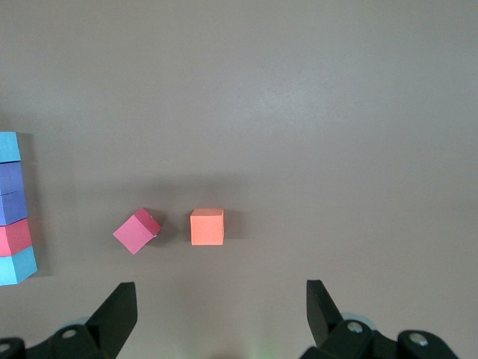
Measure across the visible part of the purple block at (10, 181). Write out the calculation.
Actual size ≈ 6.0 cm
Opposite edges: (9, 162), (12, 192)
Apparent size = √((12 - 9)² + (192 - 162)²) = 30 px
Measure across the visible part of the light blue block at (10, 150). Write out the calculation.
Actual size ≈ 5.9 cm
Opposite edges: (10, 132), (10, 161)
Apparent size = 161 - 132 = 29 px
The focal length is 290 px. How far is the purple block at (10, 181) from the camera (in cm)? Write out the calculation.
Distance = focal length · actual size / apparent size = 290 · 6.0 / 30 = 58.0 cm
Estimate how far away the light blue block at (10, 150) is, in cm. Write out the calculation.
Distance = focal length · actual size / apparent size = 290 · 5.9 / 29 = 59.0 cm
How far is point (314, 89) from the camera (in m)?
0.581
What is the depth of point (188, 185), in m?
0.612
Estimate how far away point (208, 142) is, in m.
0.598
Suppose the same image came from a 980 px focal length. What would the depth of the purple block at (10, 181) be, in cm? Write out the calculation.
Distance = focal length · actual size / apparent size = 980 · 6.0 / 30 = 196.0 cm
